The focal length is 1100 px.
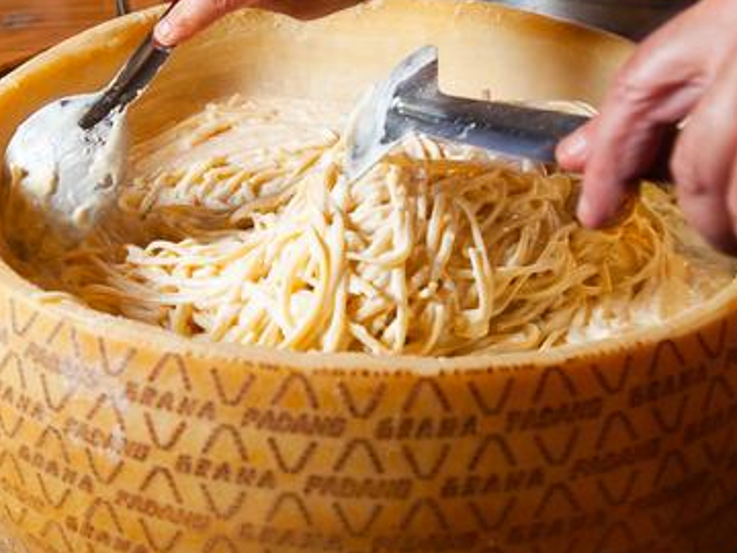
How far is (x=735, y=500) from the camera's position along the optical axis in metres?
0.69

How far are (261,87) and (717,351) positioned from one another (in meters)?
0.61

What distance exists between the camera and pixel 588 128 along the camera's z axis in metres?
0.61

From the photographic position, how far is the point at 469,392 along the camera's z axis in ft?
1.88

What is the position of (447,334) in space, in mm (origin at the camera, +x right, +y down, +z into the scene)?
(53, 40, 752)

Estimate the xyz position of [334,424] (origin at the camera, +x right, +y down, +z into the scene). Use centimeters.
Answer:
(-2, 8, 57)

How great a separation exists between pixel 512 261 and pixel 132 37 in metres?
0.41

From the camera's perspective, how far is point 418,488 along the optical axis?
1.91ft

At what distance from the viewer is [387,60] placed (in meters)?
1.06

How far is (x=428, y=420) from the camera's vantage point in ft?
1.88

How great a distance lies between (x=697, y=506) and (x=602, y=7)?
0.82 meters

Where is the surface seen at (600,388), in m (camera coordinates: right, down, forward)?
(0.12, 0.06, 0.60)

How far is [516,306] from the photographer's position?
31.3 inches

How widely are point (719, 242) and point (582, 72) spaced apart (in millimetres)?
470

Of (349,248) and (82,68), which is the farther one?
(82,68)

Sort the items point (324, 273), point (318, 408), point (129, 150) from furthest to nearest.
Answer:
1. point (129, 150)
2. point (324, 273)
3. point (318, 408)

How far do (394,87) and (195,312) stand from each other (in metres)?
0.22

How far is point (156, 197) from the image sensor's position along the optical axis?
36.9 inches

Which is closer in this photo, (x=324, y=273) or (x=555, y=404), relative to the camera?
(x=555, y=404)

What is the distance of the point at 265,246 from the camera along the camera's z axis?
81 centimetres

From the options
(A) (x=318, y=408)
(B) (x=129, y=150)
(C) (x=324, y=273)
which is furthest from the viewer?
(B) (x=129, y=150)

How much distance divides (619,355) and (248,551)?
23cm

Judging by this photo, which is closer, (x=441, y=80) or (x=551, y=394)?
(x=551, y=394)
